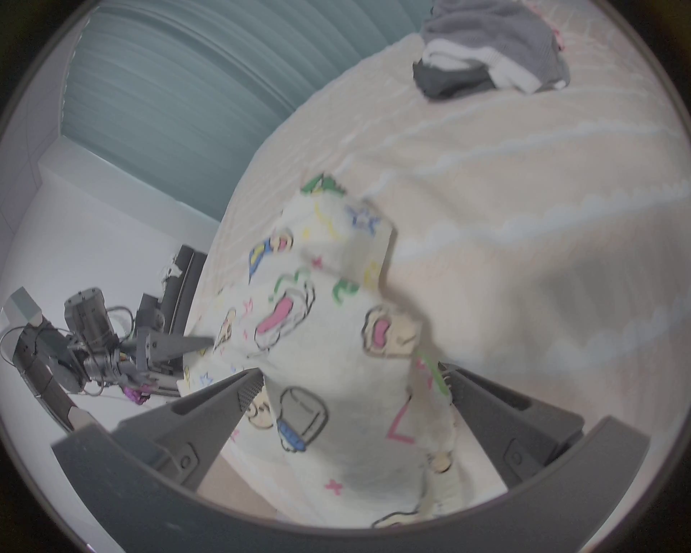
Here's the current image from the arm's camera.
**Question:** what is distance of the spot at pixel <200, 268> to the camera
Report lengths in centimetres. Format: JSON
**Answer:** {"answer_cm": 176.2}

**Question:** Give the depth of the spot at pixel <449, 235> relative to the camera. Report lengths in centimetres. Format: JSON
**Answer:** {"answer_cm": 11.4}

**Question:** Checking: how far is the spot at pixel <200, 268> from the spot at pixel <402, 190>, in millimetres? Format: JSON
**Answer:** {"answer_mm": 2323}

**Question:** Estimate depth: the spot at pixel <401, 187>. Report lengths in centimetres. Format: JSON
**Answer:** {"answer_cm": 15.5}

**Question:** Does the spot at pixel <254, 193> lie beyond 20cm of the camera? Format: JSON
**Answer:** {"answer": true}

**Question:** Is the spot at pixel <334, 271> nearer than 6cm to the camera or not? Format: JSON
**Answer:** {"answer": false}

